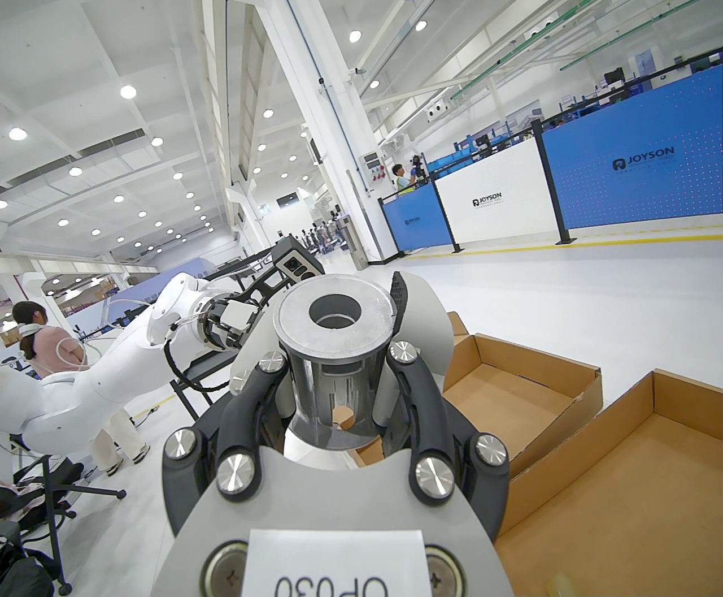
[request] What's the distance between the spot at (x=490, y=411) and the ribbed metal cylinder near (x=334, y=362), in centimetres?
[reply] 45.0 centimetres
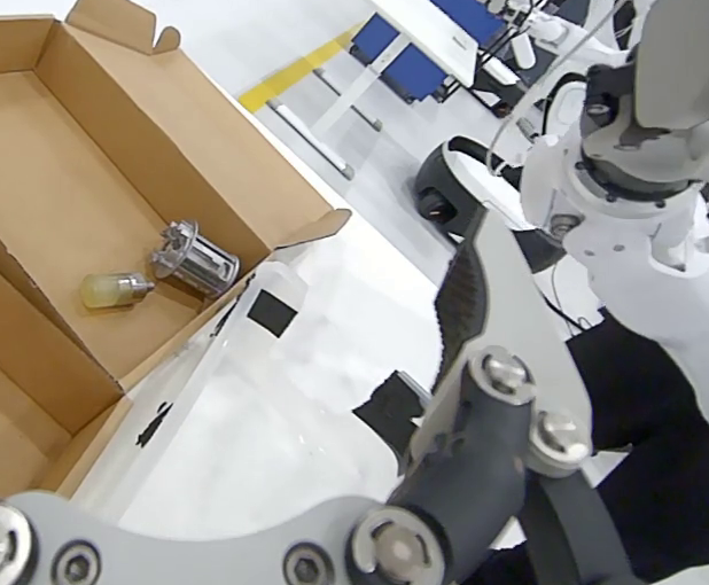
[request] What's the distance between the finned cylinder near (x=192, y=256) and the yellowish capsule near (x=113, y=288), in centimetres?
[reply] 7.4 centimetres
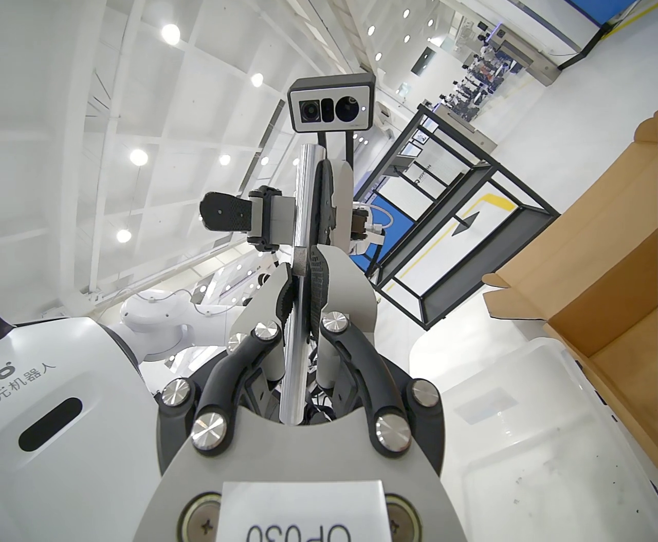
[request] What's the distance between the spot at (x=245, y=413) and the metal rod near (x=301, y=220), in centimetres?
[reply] 8.9 centimetres
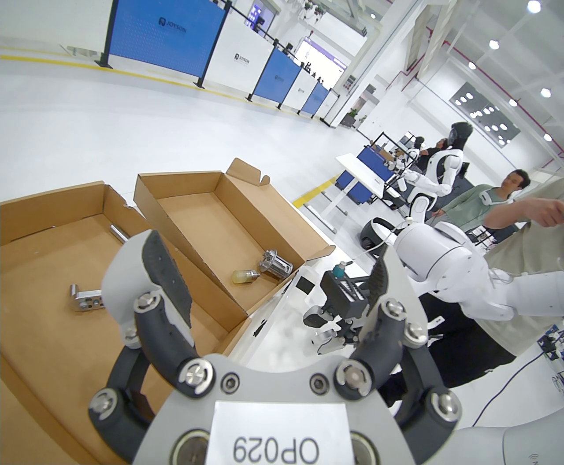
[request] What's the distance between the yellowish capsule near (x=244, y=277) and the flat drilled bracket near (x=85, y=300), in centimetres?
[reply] 23.8 centimetres
